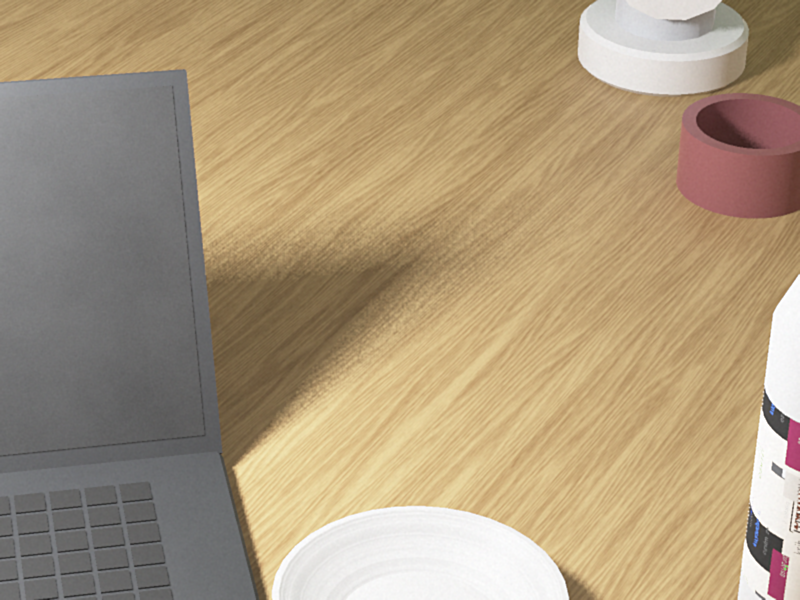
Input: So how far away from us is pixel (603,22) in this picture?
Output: 1.74 m
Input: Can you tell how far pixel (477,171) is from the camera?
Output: 1.60 m
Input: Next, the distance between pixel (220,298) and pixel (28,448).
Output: 0.22 m
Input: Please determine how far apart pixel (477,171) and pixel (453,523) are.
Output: 0.44 m
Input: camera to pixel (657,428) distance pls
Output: 1.33 m
